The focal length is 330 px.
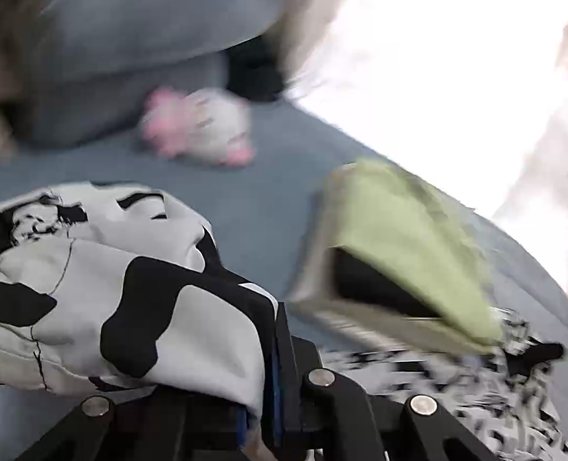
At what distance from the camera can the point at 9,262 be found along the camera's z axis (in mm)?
77

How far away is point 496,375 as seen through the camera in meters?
0.419

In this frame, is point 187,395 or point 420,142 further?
point 420,142

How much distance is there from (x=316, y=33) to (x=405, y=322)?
115.9cm

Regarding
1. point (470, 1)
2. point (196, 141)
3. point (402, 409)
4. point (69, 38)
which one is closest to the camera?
point (402, 409)

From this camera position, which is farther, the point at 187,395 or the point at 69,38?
the point at 69,38

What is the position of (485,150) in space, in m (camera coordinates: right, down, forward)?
(0.785, -0.303, 1.082)

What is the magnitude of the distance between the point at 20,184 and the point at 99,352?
0.430 metres

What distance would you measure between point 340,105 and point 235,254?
3.321 ft

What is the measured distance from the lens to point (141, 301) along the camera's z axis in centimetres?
8.0

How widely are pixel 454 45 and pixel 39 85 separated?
49.88 inches

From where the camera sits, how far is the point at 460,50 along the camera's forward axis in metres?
0.971

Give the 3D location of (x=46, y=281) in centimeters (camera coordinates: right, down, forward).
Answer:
(-6.8, 1.5, 7.7)

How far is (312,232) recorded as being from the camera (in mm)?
555

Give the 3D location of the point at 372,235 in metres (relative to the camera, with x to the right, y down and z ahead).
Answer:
(0.109, 0.007, 0.399)

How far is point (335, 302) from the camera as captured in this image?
390 mm

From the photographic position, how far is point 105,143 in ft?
1.697

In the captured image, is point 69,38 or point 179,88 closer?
point 69,38

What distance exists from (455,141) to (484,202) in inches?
10.81

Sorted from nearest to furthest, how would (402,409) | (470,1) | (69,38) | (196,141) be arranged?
(402,409)
(69,38)
(196,141)
(470,1)

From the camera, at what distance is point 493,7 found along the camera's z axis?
83.1 centimetres

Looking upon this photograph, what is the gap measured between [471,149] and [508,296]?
0.644 m

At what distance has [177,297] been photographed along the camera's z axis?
0.083 metres
